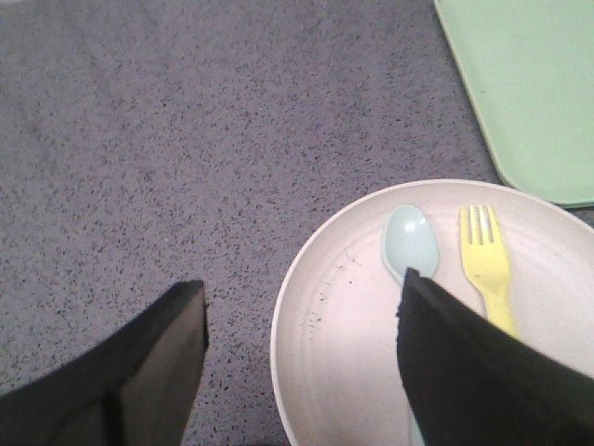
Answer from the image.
Depth estimate for point (x=114, y=294), please. Tell me briefly.
Answer: Roughly 30.1 cm from the viewpoint.
What's the extra depth of point (x=549, y=308) beyond point (x=191, y=294)? Tell me briefly.
Answer: Just about 15.5 cm.
Depth reading at point (x=470, y=97)? Tell me briefly.
Answer: Maybe 34.6 cm.
Point (x=167, y=260) is how far from the camera? Tell me briefly.
Answer: Maybe 31.1 cm.
